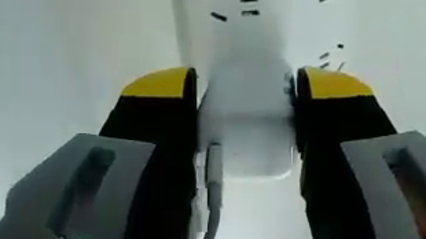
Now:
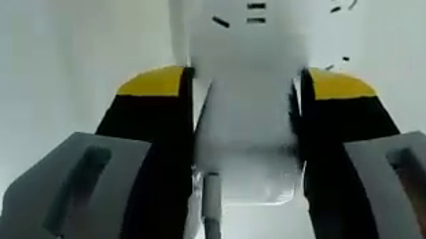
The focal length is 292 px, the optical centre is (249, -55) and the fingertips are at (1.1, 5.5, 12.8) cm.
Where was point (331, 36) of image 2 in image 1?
[322, 24]
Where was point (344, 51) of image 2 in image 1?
[337, 38]
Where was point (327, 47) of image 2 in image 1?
[320, 35]
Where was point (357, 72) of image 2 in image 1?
[353, 68]
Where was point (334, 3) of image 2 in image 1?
out of view
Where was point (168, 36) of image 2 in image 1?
[172, 34]
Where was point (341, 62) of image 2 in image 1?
[336, 50]
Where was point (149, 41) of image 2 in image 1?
[152, 39]
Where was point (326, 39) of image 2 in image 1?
[317, 26]
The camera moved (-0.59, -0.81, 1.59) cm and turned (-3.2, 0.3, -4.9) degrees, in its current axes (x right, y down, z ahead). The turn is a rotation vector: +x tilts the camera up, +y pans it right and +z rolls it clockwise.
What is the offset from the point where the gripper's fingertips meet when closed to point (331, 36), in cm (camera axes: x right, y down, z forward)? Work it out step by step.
Same point in image 1: (322, 24)
Lens distortion: small
Without the rotation = (322, 24) rotated by (3.2, -0.3, 4.9) degrees = (313, 12)
Parallax in y = 12 − 36 = -24 px
Pixels from centre = 12 − (-55) = 67 px
Depth = (focal length × move down − pixels from centre × move ahead) / parallax = (292 × (-0.81) − 67 × 1.59) / (-24) = (-236.52 − 106.53) / (-24) = -343.05 / (-24) = 14.3 cm
Right of the camera ≈ 4.3 cm
Down from the camera ≈ 4.7 cm
Offset = (right, down, depth) − fingertips = (4.3, 4.7, 14.3) − (1.1, 5.5, 12.8) = (3.2, -0.8, 1.5) cm
Between the fingers? no
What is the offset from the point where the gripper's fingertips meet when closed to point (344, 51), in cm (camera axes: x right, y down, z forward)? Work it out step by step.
Same point in image 1: (337, 38)
Lens distortion: too large to triangulate
Estimated depth ≈ 14.1 cm
Right of the camera ≈ 5.0 cm
Down from the camera ≈ 5.6 cm
Offset = (right, down, depth) − fingertips = (5.0, 5.6, 14.1) − (1.1, 5.5, 12.8) = (3.9, 0.1, 1.3) cm
Between the fingers? maybe
